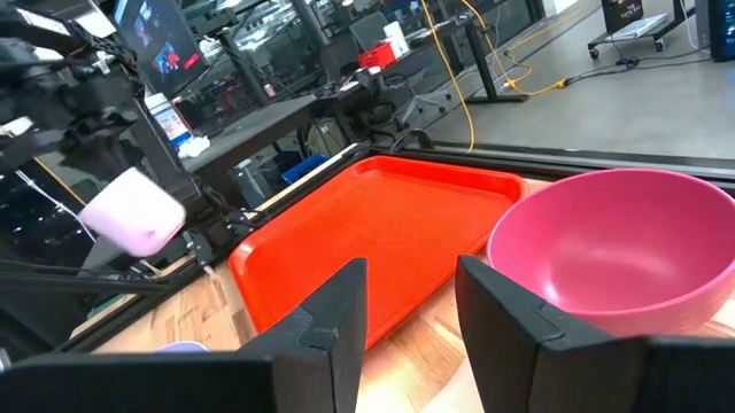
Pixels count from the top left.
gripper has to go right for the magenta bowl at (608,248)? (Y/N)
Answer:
Y
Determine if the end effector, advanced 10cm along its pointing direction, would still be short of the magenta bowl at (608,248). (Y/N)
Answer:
Y
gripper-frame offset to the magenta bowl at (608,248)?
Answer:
right by 18.3cm, then down by 8.5cm, then forward by 18.1cm
